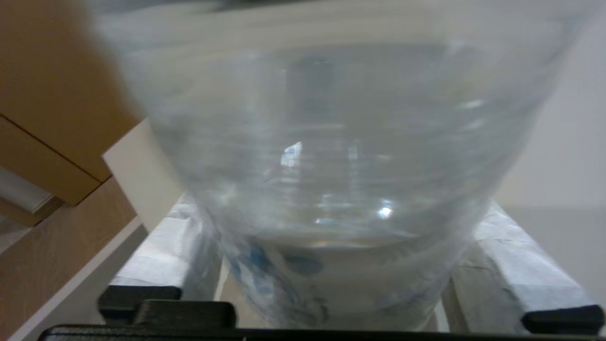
The estimated depth of point [138, 172] from the camera is 9.6 inches.
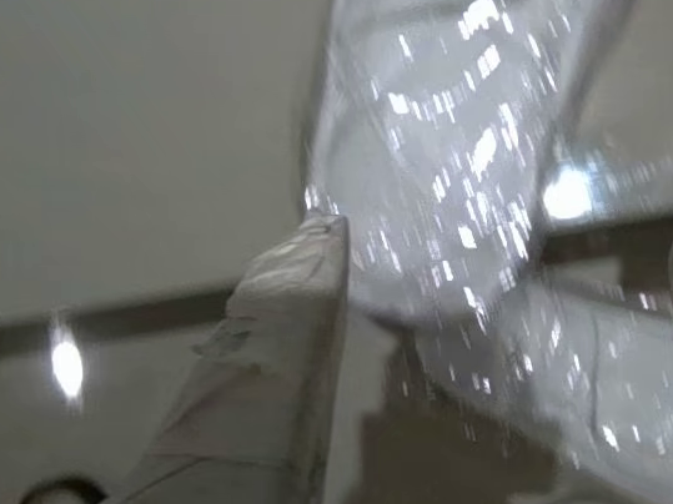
The estimated depth of point [360, 197] from the camera is 12.4 inches.
